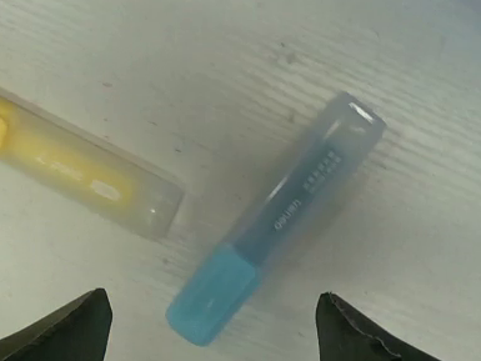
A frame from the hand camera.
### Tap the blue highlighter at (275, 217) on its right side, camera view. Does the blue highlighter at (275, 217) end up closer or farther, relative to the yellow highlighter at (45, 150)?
closer

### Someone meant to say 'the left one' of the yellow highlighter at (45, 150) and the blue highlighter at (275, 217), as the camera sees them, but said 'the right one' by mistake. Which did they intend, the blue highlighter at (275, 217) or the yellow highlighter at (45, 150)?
the yellow highlighter

